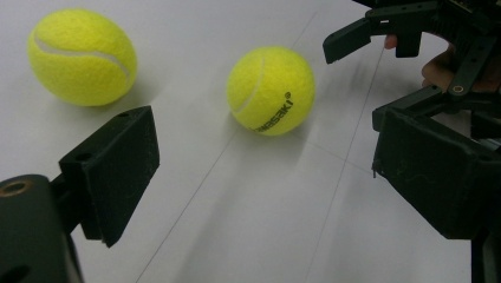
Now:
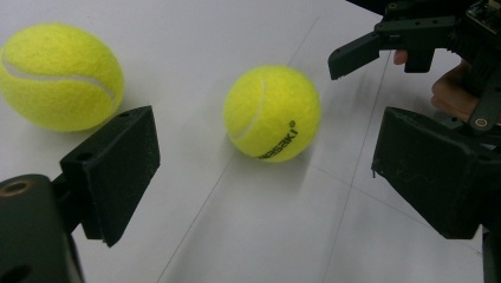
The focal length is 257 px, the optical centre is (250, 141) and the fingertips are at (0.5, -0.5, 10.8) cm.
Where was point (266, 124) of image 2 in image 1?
[264, 95]
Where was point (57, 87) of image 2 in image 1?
[80, 62]
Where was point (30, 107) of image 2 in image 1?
[56, 80]
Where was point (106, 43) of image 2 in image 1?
[122, 28]
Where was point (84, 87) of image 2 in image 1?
[103, 63]
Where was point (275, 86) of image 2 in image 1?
[273, 62]
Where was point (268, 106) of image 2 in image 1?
[266, 79]
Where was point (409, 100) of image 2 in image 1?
[403, 86]
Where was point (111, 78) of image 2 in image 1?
[126, 57]
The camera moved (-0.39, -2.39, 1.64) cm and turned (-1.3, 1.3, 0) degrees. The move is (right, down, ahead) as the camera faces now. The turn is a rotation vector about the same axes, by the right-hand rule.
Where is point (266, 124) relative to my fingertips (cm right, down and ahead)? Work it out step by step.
In image 1: (264, 95)
Lens distortion: small
Corrected for the turn = (264, 95) rotated by (1.3, -1.3, 0) degrees = (258, 89)
Parallax in y = 89 - 124 = -35 px
Pixels from centre = 89 - 141 = -52 px
Depth = (focal length · move down - pixels from centre · move ahead) / parallax = (257 · (-2.39) - (-52) · 1.64) / (-35) = (-614.23 - (-85.28)) / (-35) = -528.95 / (-35) = 15.1 cm
Right of the camera = (x - centre x) · depth / focal length = (266 - 250) · 15.1 / 257 = 0.9 cm
Down from the camera = (y - centre y) · depth / focal length = (124 - 141) · 15.1 / 257 = -1.0 cm
Offset = (right, down, depth) - fingertips = (0.9, -1.0, 15.1) - (0.5, -0.5, 10.8) = (0.4, -0.5, 4.3) cm
Would closing now pinch that exact spot? no
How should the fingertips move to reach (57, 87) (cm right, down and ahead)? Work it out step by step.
In image 1: (80, 62)
Lens distortion: small
Corrected for the turn = (80, 62) rotated by (1.3, -1.3, 0) degrees = (70, 54)
Parallax in y = 54 - 87 = -33 px
Pixels from centre = 54 - 141 = -87 px
Depth = (focal length · move down - pixels from centre · move ahead) / parallax = (257 · (-2.39) - (-87) · 1.64) / (-33) = (-614.23 - (-142.68)) / (-33) = -471.55 / (-33) = 14.3 cm
Right of the camera ≈ -10.9 cm
Down from the camera ≈ -3.0 cm
Offset = (right, down, depth) - fingertips = (-10.9, -3.0, 14.3) - (0.5, -0.5, 10.8) = (-11.4, -2.5, 3.5) cm
Would closing now pinch that exact spot? no
